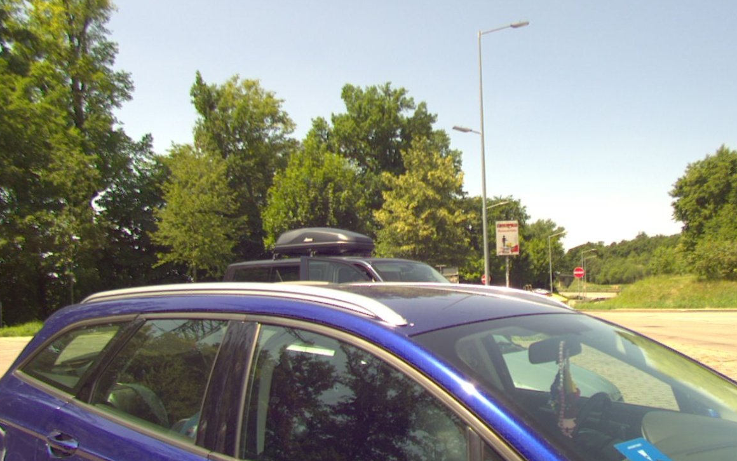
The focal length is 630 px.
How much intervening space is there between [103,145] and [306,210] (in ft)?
43.0

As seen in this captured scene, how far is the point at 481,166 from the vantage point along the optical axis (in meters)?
27.3

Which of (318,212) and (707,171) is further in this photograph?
(707,171)

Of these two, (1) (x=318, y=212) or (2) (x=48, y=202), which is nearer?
(2) (x=48, y=202)

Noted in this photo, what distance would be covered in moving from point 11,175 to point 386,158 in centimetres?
4934

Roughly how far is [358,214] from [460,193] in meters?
12.5

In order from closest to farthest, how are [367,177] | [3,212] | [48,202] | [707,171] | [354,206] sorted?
1. [3,212]
2. [48,202]
3. [354,206]
4. [707,171]
5. [367,177]

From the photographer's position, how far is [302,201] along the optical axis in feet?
114

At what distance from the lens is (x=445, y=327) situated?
2458 millimetres

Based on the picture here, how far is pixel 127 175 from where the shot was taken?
4150 cm

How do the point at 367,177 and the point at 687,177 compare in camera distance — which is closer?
the point at 687,177

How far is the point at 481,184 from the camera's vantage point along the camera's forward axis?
27.1m

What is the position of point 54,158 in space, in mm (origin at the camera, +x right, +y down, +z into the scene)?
(-14244, -3122, 29657)

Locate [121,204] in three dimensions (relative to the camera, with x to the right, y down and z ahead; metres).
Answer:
(-14.82, -1.48, 38.88)

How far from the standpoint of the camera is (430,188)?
2560 cm

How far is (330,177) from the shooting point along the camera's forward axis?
3648 cm

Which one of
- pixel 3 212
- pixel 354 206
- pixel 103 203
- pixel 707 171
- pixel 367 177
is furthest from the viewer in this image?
pixel 367 177

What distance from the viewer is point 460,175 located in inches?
961

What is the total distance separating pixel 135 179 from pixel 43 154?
11758 mm

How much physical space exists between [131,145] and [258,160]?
376 inches

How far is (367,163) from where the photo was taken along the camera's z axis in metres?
80.4

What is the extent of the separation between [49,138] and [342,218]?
15373mm

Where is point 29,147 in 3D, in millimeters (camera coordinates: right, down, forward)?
(-15683, -3686, 30287)
